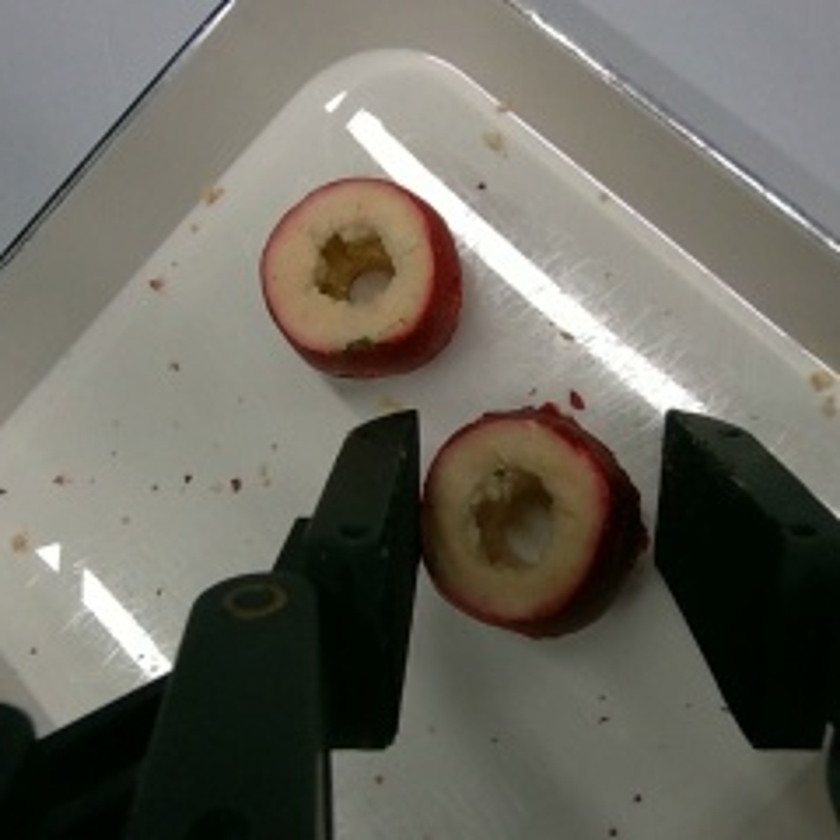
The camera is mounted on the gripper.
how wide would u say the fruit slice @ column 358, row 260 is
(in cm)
I'd estimate 2.9 centimeters.
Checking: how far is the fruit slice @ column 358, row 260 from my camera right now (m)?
Estimated at 0.118 meters.
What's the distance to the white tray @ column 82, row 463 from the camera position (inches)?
That's 5.3 inches.
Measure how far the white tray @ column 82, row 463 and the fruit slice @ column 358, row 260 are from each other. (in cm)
Somewhere around 6.4 centimeters.
